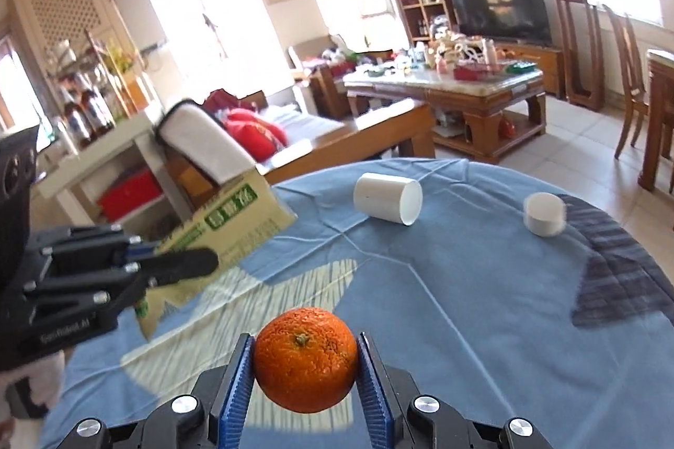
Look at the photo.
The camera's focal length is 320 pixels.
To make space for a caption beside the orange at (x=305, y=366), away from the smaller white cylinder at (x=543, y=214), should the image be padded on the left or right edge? Left
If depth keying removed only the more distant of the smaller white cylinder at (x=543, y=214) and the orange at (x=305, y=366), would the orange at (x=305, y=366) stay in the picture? Yes
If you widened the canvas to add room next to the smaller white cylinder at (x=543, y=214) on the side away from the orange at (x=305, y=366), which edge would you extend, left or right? Right
